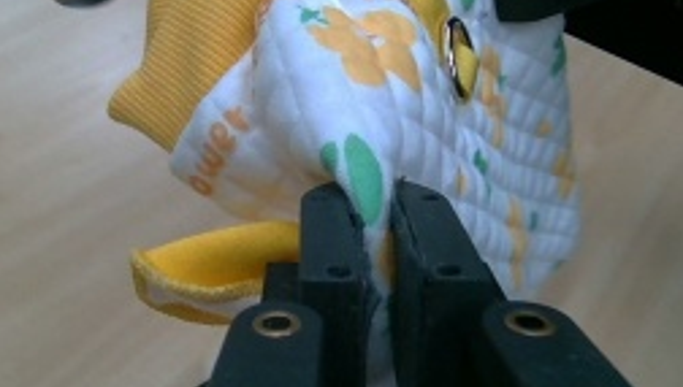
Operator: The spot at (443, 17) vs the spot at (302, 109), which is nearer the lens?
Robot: The spot at (302, 109)
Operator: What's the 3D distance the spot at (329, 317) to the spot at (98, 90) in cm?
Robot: Approximately 35.1 cm
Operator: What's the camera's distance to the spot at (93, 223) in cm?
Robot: Approximately 30.7 cm
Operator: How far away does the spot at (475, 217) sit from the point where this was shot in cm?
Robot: Approximately 17.3 cm
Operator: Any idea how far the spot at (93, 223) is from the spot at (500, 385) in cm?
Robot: Approximately 28.4 cm
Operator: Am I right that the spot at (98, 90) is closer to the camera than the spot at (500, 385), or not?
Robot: No
